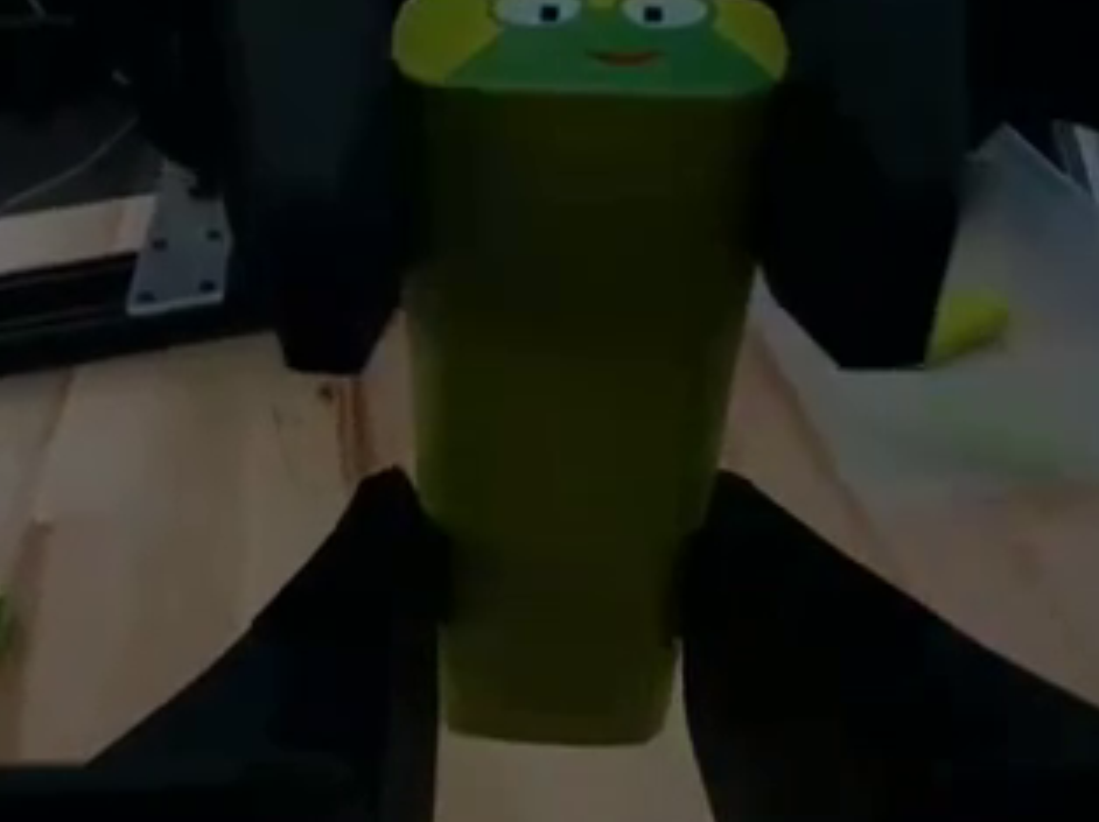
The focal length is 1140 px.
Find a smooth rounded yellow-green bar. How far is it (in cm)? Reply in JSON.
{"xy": [593, 82], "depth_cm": 6.9}
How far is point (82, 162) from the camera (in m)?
2.816
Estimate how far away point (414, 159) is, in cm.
7.3
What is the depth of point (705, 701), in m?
0.091
